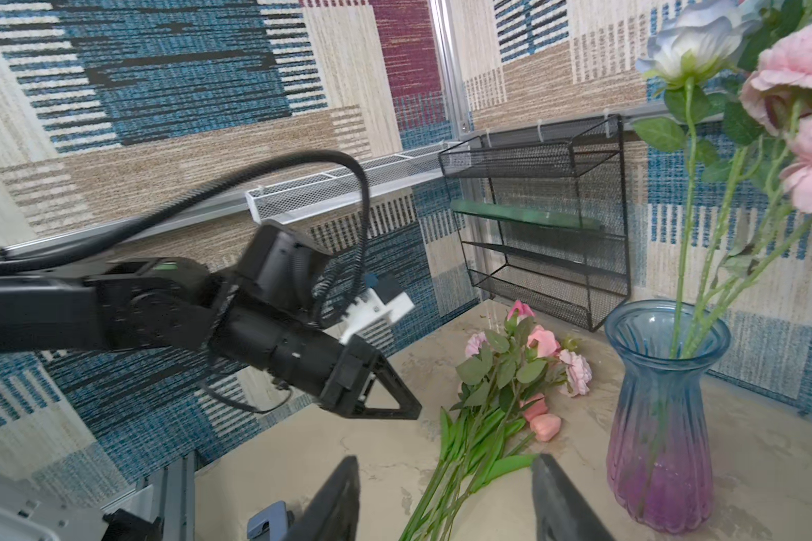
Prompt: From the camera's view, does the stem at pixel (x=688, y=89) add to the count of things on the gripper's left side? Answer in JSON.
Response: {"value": "no"}

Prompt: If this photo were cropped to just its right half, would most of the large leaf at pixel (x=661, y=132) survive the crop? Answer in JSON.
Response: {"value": "yes"}

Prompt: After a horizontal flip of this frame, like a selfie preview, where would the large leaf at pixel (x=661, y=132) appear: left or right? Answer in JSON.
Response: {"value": "left"}

